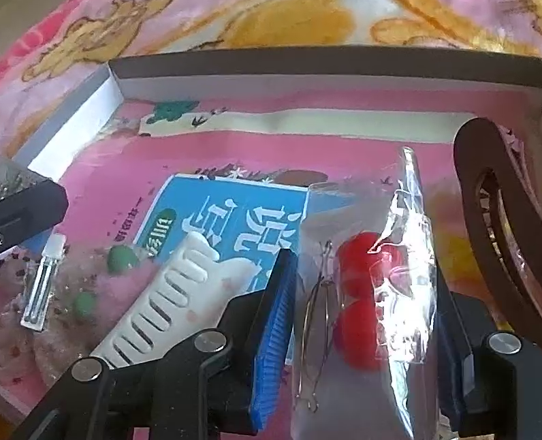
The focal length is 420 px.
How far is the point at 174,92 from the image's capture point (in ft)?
0.920

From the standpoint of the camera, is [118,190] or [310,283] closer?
[310,283]

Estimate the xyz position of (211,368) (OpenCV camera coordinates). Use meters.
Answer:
(-0.013, 0.029, 0.078)

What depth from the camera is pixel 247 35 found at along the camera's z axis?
0.335m

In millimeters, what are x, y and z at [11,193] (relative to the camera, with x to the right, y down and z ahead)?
(-115, -7, 157)

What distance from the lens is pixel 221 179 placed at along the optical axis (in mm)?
216

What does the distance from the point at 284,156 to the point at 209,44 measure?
18.3cm

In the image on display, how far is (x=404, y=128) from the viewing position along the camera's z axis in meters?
0.209

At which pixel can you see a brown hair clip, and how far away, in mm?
[523,244], 114 mm

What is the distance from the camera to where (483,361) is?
7.2cm

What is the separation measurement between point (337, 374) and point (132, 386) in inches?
1.76

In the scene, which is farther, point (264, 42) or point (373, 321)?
point (264, 42)

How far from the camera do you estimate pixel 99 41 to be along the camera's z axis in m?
0.426

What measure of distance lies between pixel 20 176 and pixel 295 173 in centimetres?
13.3

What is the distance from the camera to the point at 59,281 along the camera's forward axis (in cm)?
16.5

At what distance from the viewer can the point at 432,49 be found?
0.194 metres

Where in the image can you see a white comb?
[170,304]

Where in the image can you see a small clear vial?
(43,291)

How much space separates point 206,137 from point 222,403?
19.4 cm

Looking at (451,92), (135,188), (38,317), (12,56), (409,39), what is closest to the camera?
(38,317)
